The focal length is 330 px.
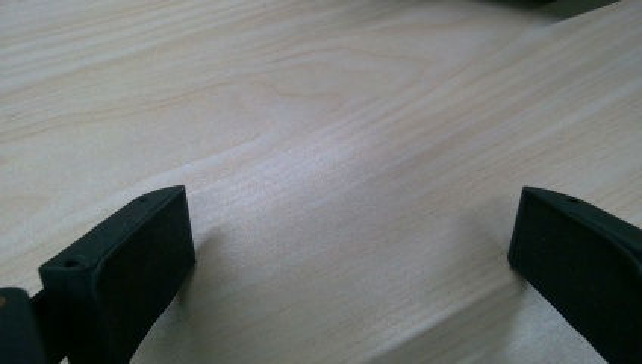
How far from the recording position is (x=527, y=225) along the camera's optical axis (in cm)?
8.3

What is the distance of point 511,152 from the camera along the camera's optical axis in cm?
12.5

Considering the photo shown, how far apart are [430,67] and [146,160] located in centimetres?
12.3

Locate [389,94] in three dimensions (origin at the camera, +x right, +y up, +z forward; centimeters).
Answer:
(2.9, 3.6, 13.7)

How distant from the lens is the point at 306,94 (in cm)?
13.6

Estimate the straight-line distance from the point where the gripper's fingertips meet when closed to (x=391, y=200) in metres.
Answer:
0.015

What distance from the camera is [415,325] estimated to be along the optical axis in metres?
0.098

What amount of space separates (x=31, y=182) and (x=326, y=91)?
0.382 feet

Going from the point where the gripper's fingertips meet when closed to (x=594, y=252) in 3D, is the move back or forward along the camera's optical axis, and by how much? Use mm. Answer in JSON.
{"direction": "back", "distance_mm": 50}

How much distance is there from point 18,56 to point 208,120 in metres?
0.099

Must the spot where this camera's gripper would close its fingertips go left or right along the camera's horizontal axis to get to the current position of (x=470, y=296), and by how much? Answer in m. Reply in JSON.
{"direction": "right", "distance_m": 0.037}

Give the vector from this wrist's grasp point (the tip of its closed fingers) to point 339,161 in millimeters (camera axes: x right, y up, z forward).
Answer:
(-3, 15, 9)

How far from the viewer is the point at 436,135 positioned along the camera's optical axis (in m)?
0.128

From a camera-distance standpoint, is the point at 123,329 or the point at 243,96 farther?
the point at 243,96

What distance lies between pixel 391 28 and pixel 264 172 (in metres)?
0.096

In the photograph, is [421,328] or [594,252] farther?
[421,328]

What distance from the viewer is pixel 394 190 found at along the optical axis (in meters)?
0.117

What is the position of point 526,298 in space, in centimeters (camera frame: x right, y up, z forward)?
(6.2, -3.5, 9.9)

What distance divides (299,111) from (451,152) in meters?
0.062

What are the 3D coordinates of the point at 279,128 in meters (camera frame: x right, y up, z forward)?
(-0.016, 0.021, 0.129)

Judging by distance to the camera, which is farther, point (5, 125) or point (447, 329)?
point (5, 125)

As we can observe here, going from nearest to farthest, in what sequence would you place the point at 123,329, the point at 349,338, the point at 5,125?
the point at 123,329, the point at 349,338, the point at 5,125

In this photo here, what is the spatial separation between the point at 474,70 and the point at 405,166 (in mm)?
60

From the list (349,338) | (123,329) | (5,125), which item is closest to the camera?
(123,329)

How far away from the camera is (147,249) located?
0.069 metres

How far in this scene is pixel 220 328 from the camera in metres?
0.098

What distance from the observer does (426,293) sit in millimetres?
102
